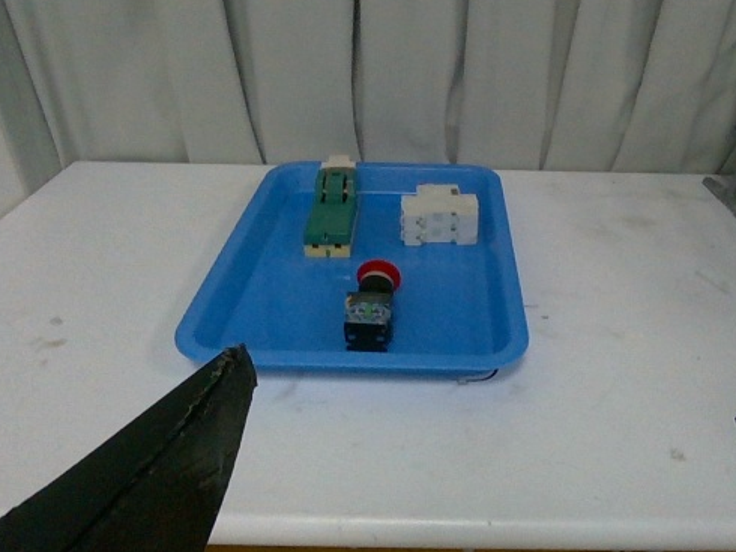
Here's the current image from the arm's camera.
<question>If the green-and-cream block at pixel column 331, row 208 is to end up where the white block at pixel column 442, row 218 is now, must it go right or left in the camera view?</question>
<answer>Right.</answer>
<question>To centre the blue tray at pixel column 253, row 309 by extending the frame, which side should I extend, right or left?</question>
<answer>Left.</answer>
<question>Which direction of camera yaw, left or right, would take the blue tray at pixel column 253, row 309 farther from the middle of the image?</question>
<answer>Right.</answer>
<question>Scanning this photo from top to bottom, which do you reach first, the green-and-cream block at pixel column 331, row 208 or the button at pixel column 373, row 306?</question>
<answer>The green-and-cream block.</answer>
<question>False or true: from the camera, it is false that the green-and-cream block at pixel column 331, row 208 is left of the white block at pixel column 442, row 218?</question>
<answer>False.</answer>
